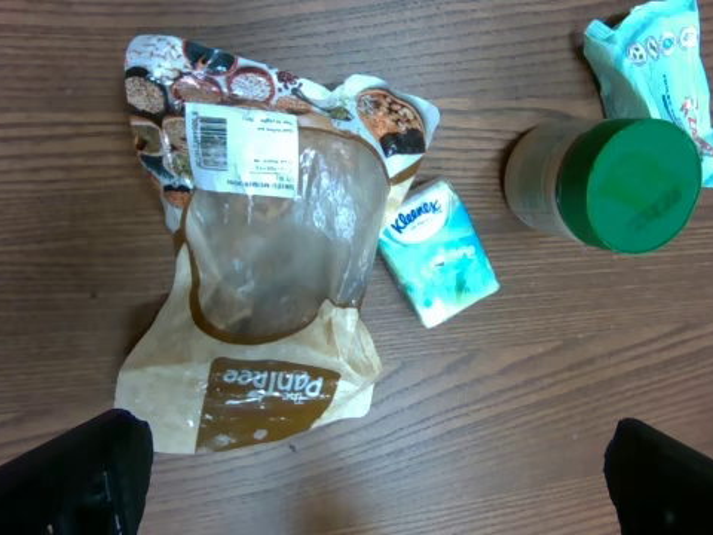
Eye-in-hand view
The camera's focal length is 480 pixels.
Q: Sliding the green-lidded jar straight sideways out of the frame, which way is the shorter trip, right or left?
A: Right.
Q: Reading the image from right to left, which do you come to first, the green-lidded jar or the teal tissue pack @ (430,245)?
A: The green-lidded jar.
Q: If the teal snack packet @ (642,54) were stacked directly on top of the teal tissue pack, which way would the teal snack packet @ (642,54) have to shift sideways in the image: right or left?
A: Left.
